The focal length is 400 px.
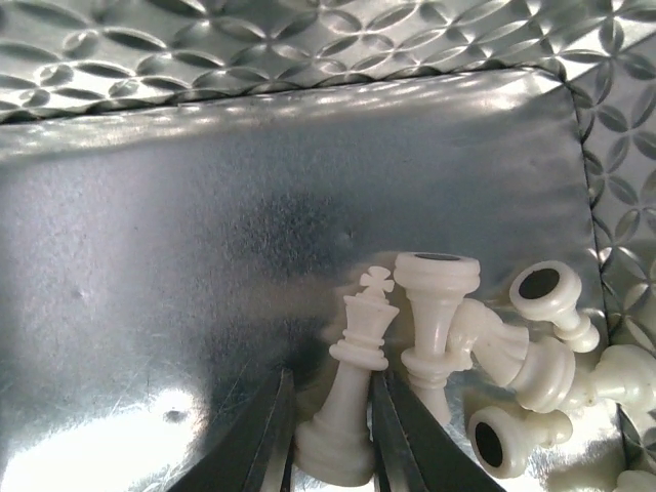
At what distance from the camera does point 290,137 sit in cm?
9.9

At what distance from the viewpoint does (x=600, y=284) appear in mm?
107

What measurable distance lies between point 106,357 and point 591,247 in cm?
12.7

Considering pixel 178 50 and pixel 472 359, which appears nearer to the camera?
pixel 178 50

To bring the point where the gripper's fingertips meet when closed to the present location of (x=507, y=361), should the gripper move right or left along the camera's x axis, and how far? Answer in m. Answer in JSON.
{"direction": "right", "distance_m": 0.040}

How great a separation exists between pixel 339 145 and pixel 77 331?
7.7 cm

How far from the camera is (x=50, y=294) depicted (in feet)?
0.30

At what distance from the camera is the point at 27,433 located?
0.302 feet

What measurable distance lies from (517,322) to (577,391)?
0.02m

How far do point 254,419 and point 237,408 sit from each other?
0.099 ft

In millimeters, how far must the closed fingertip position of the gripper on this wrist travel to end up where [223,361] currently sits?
28

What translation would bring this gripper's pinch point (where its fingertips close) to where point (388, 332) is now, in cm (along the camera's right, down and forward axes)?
(1.4, -1.4, 0.6)

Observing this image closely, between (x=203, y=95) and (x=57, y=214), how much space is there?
0.04 metres

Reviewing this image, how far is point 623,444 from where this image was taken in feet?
0.35

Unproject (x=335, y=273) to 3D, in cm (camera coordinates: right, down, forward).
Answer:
(0.1, 0.6, 10.0)

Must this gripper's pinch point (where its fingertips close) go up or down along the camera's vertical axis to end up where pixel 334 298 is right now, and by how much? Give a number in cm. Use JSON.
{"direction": "up", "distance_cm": 2.2}

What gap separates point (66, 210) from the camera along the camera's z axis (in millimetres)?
93

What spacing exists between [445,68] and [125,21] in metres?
0.07

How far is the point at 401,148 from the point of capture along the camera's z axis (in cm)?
10.2

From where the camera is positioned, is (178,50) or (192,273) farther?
(192,273)

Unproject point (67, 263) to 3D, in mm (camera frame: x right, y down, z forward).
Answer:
(-62, 3, 93)

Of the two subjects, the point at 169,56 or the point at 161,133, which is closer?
the point at 169,56

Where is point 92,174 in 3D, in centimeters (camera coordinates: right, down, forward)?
(-5.6, -1.8, 9.4)

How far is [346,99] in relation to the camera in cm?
9.9

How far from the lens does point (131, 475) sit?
95 millimetres
